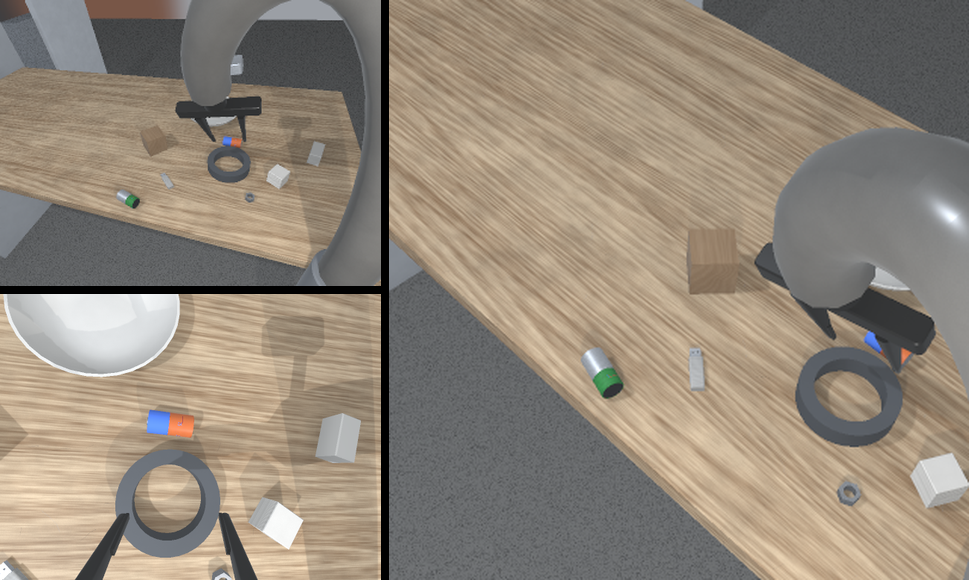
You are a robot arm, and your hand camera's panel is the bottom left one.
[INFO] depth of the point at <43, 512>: 8.3 in
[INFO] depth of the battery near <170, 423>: 8.7 in
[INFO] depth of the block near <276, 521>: 8.5 in
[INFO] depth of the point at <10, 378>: 8.8 in
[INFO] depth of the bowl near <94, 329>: 9.5 in
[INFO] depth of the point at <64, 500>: 8.5 in
